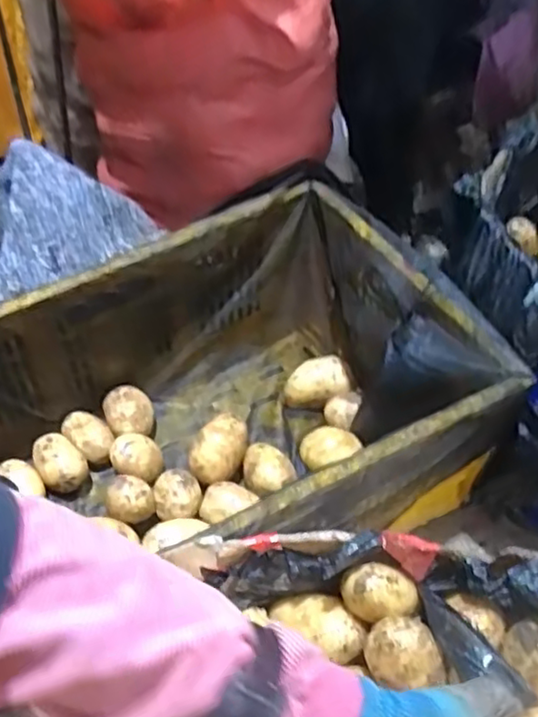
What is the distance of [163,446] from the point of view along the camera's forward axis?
0.926 meters

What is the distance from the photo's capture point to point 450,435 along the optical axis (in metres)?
0.688

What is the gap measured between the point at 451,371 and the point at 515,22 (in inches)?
23.32

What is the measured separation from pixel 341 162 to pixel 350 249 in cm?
44.2

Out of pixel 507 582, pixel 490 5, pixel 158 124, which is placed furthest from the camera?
pixel 490 5

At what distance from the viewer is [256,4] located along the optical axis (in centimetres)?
82.6

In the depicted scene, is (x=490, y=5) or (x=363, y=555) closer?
(x=363, y=555)

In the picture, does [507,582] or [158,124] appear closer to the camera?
[507,582]

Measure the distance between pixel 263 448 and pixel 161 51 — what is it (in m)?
0.454

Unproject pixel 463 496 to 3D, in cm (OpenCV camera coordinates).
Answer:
(24.0, 18.3, 83.9)

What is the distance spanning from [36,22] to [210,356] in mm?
563

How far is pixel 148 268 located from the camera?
2.828ft

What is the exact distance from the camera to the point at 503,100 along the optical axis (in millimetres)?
1212

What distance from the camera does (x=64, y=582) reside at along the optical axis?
270mm

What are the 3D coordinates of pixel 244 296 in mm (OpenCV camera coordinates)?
(-40, -64, 973)

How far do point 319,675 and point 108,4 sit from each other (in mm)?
792

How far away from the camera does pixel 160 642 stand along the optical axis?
278mm

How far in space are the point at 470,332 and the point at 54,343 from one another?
0.478 metres

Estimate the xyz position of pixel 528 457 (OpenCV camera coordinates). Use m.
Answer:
(0.272, 0.118, 0.736)

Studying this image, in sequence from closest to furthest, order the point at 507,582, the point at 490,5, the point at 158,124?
the point at 507,582 < the point at 158,124 < the point at 490,5

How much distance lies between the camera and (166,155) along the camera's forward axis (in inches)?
37.02

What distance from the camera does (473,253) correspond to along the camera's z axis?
837mm
